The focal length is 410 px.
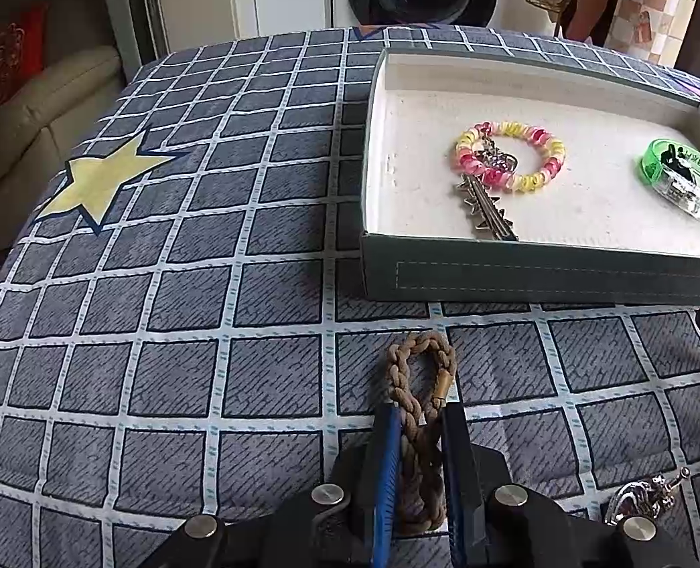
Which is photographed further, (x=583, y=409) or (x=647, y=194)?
(x=647, y=194)

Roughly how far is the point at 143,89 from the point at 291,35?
0.571 ft

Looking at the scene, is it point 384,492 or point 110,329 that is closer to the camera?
point 384,492

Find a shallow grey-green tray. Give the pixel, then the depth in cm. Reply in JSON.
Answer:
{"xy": [591, 280], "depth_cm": 14.3}

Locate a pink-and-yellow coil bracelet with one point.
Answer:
(511, 156)

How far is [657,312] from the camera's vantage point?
5.93 inches

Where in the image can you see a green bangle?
(692, 180)

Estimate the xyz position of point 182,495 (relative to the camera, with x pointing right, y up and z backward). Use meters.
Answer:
(-0.061, -0.070, -0.121)

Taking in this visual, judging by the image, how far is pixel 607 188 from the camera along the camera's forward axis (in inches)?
7.92

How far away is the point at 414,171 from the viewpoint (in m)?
0.219

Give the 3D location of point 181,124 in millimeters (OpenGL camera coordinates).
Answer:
(-137, 125, -290)

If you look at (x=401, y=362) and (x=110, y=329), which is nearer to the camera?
(x=401, y=362)

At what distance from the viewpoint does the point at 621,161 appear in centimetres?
22.1

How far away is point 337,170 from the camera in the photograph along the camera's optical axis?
227 millimetres

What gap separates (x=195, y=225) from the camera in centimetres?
20.8

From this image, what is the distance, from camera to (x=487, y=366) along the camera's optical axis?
0.471ft

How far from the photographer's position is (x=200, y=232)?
20.4cm

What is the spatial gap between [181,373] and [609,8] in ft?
4.465

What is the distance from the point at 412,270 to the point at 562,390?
0.235 feet

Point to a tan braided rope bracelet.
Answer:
(421,387)

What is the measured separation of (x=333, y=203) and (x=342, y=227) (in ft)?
0.063

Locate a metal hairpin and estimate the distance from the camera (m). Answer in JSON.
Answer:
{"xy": [487, 210], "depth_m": 0.184}
